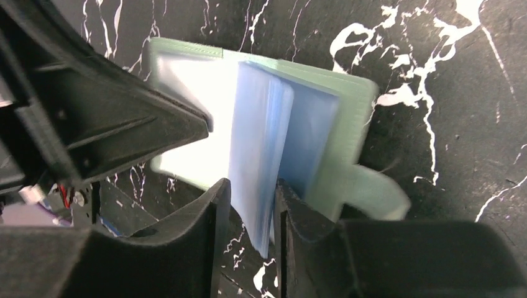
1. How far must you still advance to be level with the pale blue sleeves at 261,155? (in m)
about 0.014 metres
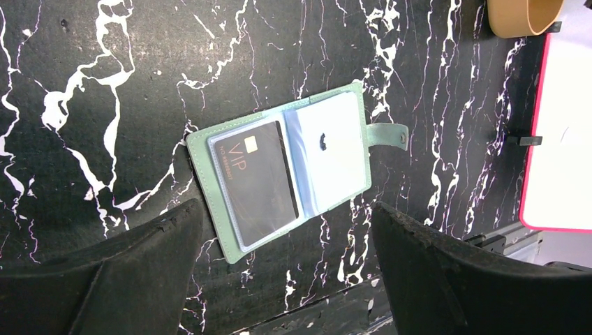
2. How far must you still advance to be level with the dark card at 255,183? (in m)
about 0.054 metres
